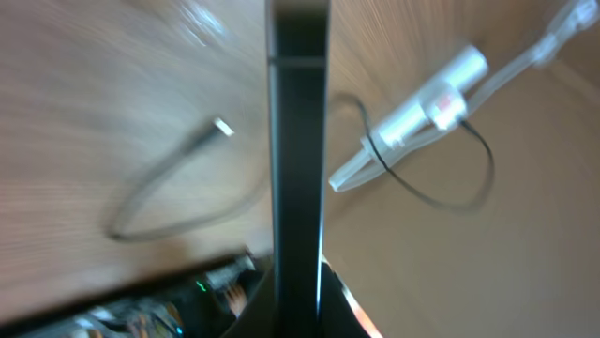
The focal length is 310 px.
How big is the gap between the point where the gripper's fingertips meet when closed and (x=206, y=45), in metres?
0.141

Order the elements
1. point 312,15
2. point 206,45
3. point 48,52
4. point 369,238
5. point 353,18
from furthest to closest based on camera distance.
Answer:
1. point 369,238
2. point 353,18
3. point 206,45
4. point 48,52
5. point 312,15

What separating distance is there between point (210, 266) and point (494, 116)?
2.391 ft

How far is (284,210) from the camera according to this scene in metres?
0.059

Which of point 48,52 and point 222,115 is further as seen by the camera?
point 222,115

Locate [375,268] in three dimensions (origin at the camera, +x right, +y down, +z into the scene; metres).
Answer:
(0.216, 0.282, 0.873)

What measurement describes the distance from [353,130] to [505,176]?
516mm

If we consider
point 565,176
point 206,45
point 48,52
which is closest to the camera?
point 48,52

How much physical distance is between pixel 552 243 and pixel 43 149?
883mm

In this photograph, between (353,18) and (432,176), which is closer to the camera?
(353,18)

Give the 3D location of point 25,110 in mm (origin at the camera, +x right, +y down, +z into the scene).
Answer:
(-131, -28, 143)

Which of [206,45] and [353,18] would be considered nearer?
[206,45]

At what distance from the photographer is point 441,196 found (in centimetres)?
79.0

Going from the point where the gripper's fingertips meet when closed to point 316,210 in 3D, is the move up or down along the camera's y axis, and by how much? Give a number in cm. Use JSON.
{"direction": "up", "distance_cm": 2.6}

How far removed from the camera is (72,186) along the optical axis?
0.200 meters

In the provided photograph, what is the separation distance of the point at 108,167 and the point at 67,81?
77 mm

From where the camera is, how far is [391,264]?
2.793 ft

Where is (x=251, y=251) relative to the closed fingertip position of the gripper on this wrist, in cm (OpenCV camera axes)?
(-10.5, 14.2, 56.2)

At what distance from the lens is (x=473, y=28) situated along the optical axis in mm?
374

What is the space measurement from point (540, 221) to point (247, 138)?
73.1 centimetres

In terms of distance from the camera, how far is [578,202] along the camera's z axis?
0.649m

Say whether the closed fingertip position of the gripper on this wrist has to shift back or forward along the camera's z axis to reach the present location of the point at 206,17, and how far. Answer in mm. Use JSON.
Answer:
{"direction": "forward", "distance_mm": 63}

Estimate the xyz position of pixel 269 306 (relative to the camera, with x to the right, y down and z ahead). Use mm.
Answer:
(-7, 29, 65)

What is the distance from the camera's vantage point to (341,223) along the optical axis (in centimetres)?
92.9

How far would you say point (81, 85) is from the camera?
14.9 cm

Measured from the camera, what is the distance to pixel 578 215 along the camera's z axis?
2.128ft

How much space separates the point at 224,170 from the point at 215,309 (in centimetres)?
29.1
